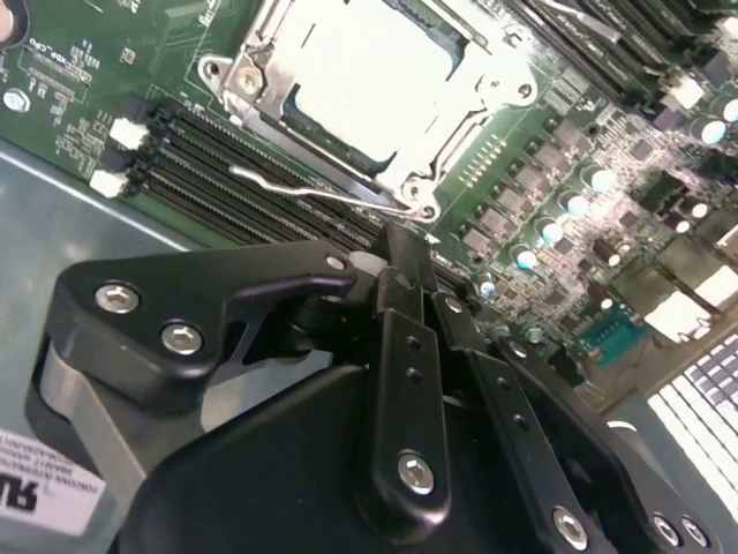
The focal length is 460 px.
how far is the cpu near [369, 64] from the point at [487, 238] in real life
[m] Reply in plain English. The point at [487, 238] and the cpu near [369, 64] sit about 0.081 metres from each other.
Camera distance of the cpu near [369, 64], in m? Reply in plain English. As far as I can tell, the cpu near [369, 64] is 0.150 metres from the camera.
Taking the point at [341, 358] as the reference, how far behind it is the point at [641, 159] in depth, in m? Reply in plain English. From the viewpoint, the point at [641, 159] is farther than the point at [341, 358] by approximately 0.062 metres.
